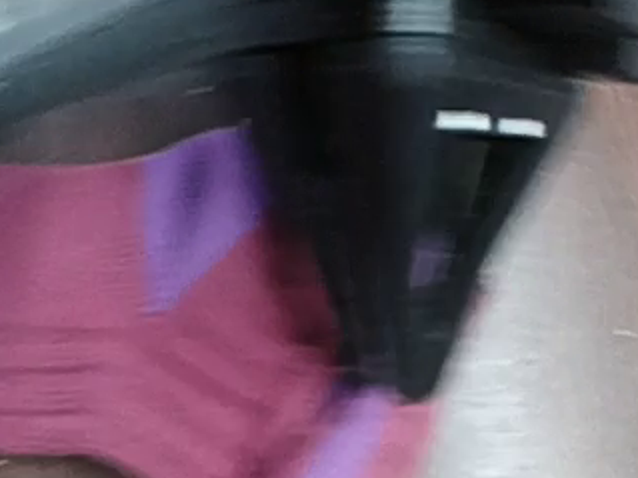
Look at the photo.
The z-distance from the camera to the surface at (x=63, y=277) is 0.16 m.
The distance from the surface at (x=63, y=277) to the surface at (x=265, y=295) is 0.05 m.
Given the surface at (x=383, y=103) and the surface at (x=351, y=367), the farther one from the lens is the surface at (x=351, y=367).
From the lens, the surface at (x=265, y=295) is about 0.16 m away.
